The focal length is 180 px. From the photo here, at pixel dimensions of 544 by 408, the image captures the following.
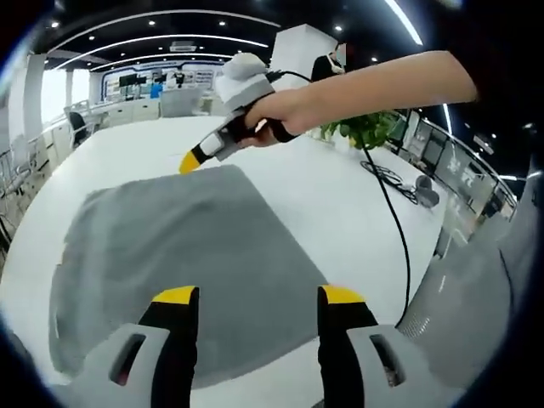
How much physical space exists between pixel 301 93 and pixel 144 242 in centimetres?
27.4

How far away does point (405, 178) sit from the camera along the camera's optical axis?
0.75m

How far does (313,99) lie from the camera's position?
16.8 cm

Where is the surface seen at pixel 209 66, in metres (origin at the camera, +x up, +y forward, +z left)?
(4.858, 4.605, 1.931)

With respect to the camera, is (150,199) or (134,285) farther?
(150,199)

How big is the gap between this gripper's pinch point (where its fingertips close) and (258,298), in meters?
0.07

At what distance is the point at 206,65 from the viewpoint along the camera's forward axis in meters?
4.50

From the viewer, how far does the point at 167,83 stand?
7.627 ft

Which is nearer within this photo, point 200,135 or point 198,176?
point 198,176

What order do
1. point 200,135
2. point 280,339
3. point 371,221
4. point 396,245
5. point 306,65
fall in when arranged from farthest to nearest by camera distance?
point 306,65 > point 200,135 > point 371,221 > point 396,245 > point 280,339

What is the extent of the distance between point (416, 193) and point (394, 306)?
0.62m

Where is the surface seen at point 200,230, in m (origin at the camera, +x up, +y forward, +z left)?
(-0.033, 0.242, 0.092)

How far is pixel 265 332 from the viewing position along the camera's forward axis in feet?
0.49

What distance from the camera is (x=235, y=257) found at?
8.62 inches

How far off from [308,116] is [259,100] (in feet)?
0.22

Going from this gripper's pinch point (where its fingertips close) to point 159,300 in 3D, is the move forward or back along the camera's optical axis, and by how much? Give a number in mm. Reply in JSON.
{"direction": "back", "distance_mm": 43}

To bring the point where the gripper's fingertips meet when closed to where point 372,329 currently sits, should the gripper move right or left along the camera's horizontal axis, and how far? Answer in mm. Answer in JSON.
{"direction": "right", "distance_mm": 50}

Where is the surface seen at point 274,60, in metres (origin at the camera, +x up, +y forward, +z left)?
(3.330, 3.095, -0.218)

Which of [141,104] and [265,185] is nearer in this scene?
[265,185]

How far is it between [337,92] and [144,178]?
384 mm

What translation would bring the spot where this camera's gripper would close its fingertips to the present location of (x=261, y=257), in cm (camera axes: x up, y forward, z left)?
(-1.4, 10.1, 0.3)

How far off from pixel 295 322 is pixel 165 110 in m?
2.46

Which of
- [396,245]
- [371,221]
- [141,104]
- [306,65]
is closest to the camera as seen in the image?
[396,245]

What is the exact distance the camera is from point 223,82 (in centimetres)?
19.9

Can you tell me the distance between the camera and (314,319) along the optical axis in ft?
0.55

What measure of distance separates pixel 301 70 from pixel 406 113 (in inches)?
85.54

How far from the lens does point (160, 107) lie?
1719mm
